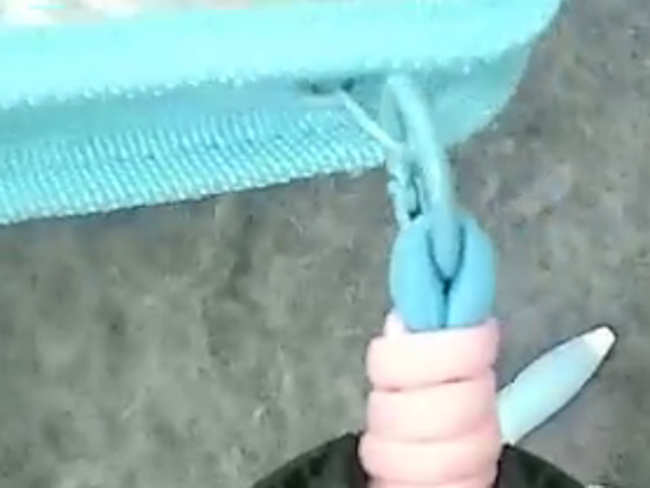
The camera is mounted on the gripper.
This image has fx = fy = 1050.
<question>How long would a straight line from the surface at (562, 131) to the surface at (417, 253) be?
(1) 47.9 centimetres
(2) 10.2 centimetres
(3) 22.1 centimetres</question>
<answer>(2)</answer>
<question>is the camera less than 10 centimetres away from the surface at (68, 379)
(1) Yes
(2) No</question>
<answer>(2)</answer>
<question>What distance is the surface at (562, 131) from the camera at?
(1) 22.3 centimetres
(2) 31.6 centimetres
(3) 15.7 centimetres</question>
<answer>(1)</answer>
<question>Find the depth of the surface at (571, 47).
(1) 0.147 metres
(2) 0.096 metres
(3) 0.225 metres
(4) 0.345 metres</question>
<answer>(3)</answer>
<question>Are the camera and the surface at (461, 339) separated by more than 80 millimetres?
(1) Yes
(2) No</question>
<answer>(1)</answer>
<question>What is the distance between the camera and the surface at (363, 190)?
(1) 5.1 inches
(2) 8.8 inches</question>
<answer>(2)</answer>
